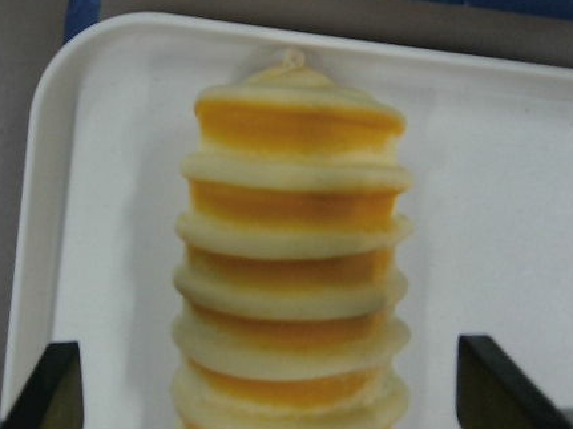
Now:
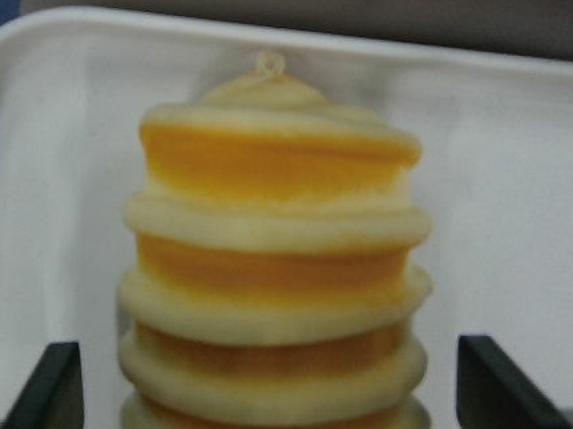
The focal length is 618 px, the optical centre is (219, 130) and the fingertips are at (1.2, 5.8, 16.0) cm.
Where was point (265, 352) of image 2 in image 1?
[291, 265]
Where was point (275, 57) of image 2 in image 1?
[298, 53]
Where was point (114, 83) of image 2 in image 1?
[171, 72]
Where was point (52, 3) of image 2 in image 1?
[128, 9]
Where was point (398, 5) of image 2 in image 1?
[390, 17]
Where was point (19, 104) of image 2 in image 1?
[96, 88]
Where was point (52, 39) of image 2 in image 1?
[126, 37]
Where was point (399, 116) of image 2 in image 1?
[390, 101]
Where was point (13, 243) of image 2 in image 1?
[86, 197]
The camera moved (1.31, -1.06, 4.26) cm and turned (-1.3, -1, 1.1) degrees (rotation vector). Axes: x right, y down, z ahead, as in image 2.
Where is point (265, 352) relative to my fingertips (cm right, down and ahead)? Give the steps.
Same point in image 1: (291, 265)
Lens distortion: small
Without the rotation = (291, 265) rotated by (1.3, 1, -1.1) degrees = (304, 249)
Disparity in y = 249 − 352 = -103 px
Pixels from centre = 249 − 130 = 119 px
Depth = (focal length × move down − pixels from centre × move ahead) / disparity = (618 × (-1.06) − 119 × 4.26) / (-103) = (-655.08 − 506.94) / (-103) = -1162.02 / (-103) = 11.3 cm
Right of the camera = (x − centre x) × depth / focal length = (265 − 219) × 11.3 / 618 = 0.8 cm
Down from the camera = (y − centre y) × depth / focal length = (352 − 130) × 11.3 / 618 = 4.1 cm
From the fingertips = (right, down, depth) − fingertips = (0.8, 4.1, 11.3) − (1.2, 5.8, 16.0) = (-0.4, -1.7, -4.7) cm
Is that point where the fingertips would close? no
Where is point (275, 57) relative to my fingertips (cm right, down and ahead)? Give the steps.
Same point in image 1: (298, 53)
Lens distortion: small
Without the rotation = (298, 53) rotated by (1.3, 1, -1.1) degrees = (308, 37)
Disparity in x = 308 − 275 = 33 px
Pixels from centre = 308 − 219 = 89 px
Depth = (focal length × move right − pixels from centre × move ahead) / disparity = (618 × 1.31 − 89 × 4.26) / 33 = (809.58 − 379.14) / 33 = 430.44 / 33 = 13.0 cm
Right of the camera = (x − centre x) × depth / focal length = (275 − 219) × 13.0 / 618 = 1.2 cm
Down from the camera = (y − centre y) × depth / focal length = (57 − 130) × 13.0 / 618 = -1.5 cm
From the fingertips = (right, down, depth) − fingertips = (1.2, -1.5, 13.0) − (1.2, 5.8, 16.0) = (0.0, -7.3, -3.0) cm
Is that point where the fingertips would close? no
